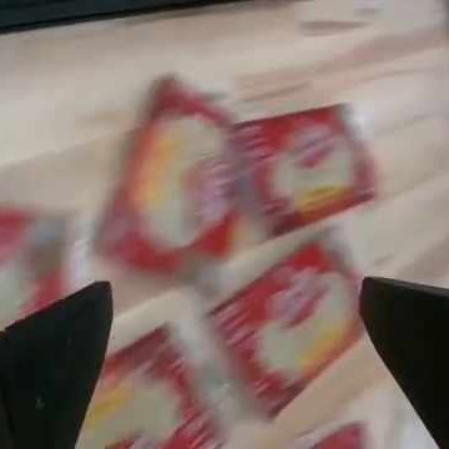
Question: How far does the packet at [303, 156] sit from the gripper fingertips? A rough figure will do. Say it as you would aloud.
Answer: Three hundred thirteen millimetres.

